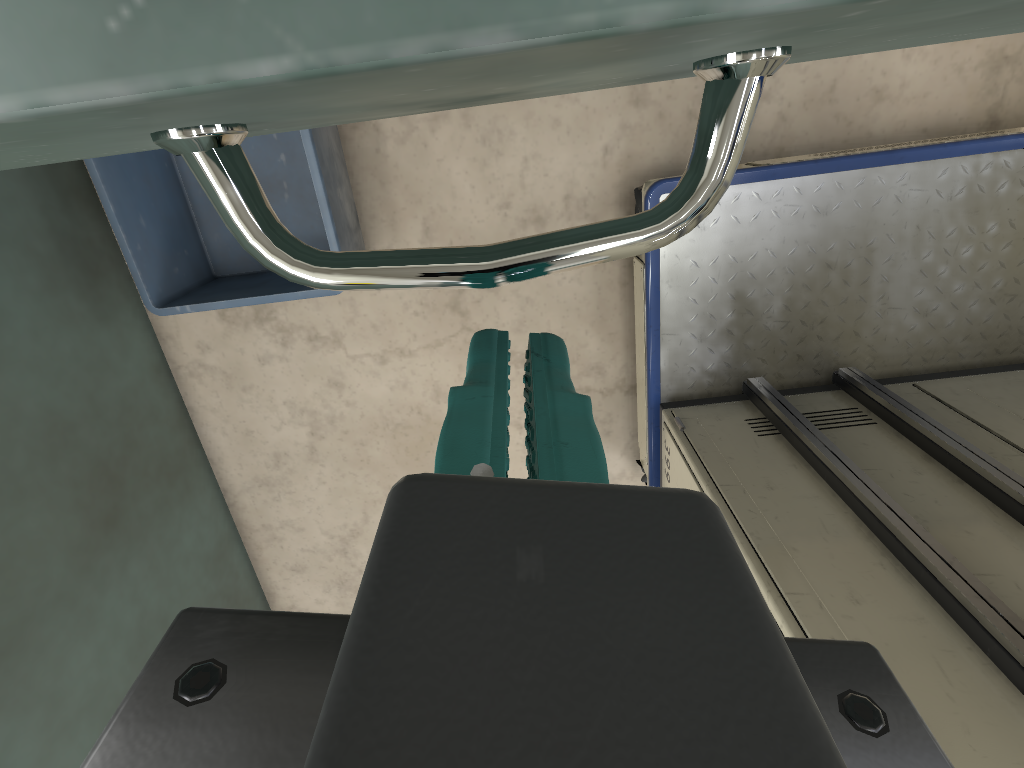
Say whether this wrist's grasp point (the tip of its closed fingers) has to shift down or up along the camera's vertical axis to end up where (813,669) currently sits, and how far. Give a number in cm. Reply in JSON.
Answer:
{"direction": "down", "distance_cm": 4.1}

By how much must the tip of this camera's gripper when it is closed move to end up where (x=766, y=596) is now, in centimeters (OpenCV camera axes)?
(23.8, 20.9, 33.7)

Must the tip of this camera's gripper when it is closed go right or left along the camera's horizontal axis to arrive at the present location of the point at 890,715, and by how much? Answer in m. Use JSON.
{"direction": "right", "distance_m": 0.038}

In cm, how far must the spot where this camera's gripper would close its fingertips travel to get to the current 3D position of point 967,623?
49.7

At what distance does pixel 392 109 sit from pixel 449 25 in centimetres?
8.3

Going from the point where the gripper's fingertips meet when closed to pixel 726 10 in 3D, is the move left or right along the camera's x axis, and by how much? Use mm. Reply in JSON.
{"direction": "right", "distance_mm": 27}

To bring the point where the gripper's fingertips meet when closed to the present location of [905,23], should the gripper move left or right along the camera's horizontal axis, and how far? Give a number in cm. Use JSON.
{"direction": "right", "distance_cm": 7.4}

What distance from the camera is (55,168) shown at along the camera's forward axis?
2.657 ft

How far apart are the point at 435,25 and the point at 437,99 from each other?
0.07 m

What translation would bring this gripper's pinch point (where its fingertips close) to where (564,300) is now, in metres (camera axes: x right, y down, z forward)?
(0.093, -0.141, 0.799)

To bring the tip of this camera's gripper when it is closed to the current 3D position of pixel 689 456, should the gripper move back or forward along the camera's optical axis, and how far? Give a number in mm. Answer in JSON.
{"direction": "forward", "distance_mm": 554}

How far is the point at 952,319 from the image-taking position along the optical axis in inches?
32.30

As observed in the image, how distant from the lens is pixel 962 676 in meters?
0.41

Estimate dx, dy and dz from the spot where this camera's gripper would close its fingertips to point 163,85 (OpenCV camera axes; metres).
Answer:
(-0.049, -0.032, -0.095)

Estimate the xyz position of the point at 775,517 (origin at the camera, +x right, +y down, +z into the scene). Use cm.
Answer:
(28.8, 14.6, 58.7)

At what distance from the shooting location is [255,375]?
3.356 ft

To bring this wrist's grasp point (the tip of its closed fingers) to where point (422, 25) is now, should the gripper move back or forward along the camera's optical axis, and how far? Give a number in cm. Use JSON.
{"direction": "back", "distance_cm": 9.8}

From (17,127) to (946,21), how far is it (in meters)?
0.17

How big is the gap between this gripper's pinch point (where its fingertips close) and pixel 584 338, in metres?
0.84

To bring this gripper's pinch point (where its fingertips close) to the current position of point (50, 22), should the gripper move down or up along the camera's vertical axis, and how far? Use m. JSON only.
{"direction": "up", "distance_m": 0.038}
